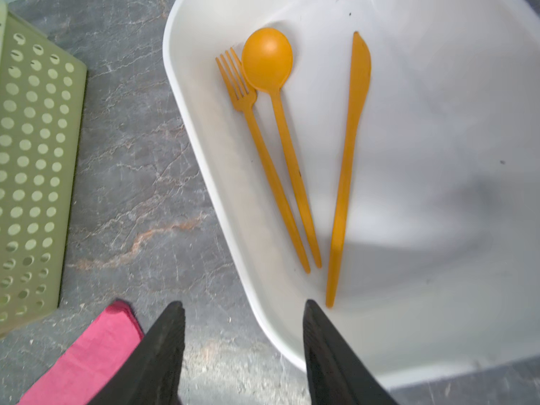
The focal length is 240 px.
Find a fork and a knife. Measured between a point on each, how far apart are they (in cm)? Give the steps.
Fork: pixel (240, 91), depth ≈ 20.8 cm
Knife: pixel (360, 72), depth ≈ 17.8 cm
Difference in the image plane ≈ 8.9 cm
Depth difference = 20.8 − 17.8 = 3.0 cm
Distance = √(difference in the image plane² + depth difference²) = √(8.9² + 3.0²) = 9.4 cm
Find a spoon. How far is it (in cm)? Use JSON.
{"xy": [266, 52], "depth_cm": 18.3}
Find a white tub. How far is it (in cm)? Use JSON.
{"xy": [465, 292], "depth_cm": 12.7}
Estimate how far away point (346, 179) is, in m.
0.175
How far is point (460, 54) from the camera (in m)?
0.128
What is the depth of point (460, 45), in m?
0.126
